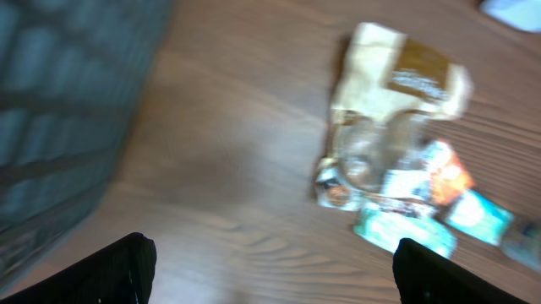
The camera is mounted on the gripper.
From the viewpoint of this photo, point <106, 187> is 0.313m away.
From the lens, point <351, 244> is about 0.363m away.
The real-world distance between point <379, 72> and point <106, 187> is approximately 0.333m.
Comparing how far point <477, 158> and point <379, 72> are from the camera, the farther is point <477, 158>.
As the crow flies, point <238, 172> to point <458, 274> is 0.285m.
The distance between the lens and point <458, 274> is 0.067m.
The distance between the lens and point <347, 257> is 0.364m.
